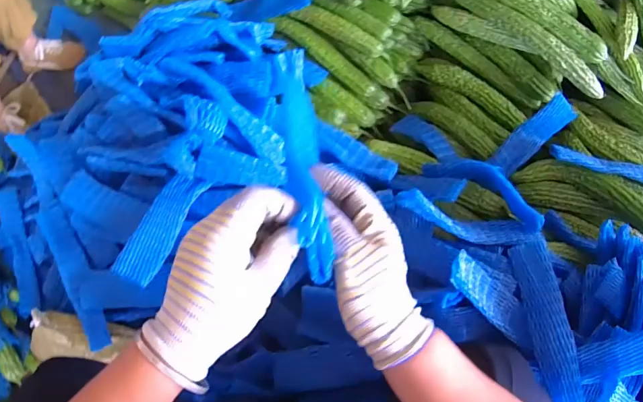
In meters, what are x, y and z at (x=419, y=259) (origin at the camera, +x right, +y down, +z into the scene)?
(0.140, 0.083, 0.578)

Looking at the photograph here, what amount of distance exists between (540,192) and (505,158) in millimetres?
87

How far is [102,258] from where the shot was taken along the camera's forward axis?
57.5 cm

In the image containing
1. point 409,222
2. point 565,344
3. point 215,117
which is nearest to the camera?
point 565,344

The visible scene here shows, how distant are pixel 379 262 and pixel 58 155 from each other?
0.56 meters

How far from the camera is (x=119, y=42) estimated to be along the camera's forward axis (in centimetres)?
56.5

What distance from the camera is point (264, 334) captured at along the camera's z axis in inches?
23.18

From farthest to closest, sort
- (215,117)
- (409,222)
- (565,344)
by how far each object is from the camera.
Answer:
(409,222) > (215,117) > (565,344)

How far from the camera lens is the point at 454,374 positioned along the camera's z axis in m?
0.29

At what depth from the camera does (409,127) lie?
756 millimetres

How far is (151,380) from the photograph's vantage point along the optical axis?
0.23 metres

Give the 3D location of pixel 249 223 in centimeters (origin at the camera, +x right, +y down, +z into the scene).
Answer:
(-4.7, 1.4, 26.6)

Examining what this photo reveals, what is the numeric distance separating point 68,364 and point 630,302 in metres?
0.69

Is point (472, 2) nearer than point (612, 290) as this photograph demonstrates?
No

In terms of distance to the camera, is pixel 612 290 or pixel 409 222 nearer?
pixel 612 290

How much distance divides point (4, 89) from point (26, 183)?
48.2 centimetres

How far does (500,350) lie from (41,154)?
28.01 inches

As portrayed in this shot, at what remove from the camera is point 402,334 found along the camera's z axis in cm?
29.8

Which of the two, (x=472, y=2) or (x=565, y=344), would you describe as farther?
(x=472, y=2)

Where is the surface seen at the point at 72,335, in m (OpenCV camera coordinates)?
(-0.389, 0.210, 0.540)

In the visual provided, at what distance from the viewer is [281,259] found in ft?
0.91

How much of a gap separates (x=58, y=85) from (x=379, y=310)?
3.552ft

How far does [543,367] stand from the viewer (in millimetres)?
426
